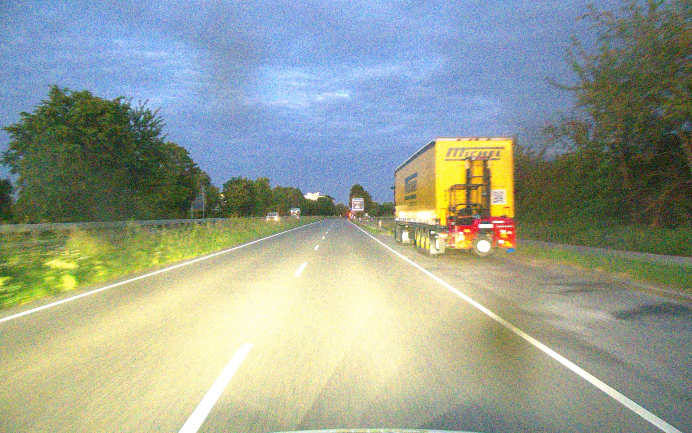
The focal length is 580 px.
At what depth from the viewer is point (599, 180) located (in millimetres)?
30669

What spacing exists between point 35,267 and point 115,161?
3790cm

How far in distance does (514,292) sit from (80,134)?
41527mm

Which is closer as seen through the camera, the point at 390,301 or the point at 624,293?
the point at 390,301

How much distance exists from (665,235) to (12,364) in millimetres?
21405

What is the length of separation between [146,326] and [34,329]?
1348 millimetres

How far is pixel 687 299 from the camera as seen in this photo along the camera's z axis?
1031cm

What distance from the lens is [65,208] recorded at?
144ft

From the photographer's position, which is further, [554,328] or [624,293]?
[624,293]

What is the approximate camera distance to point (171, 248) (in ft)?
61.0

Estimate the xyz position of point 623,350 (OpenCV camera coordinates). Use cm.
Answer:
(318, 153, 680)

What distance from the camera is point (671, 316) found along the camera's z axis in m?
8.82

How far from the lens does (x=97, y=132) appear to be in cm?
4454

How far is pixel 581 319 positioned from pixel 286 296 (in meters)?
5.13

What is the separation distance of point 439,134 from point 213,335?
1340cm

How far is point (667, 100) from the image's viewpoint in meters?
20.4

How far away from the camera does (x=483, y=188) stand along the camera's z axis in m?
19.3

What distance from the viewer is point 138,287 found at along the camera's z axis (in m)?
11.8

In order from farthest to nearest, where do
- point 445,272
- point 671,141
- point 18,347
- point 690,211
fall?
1. point 671,141
2. point 690,211
3. point 445,272
4. point 18,347

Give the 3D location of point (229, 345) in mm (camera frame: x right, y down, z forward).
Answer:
(-1430, 1469, 6789)

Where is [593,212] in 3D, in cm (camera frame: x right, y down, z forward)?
(1357, -2, 3266)

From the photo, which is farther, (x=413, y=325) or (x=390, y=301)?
(x=390, y=301)

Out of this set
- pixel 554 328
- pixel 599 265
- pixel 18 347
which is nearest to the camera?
pixel 18 347
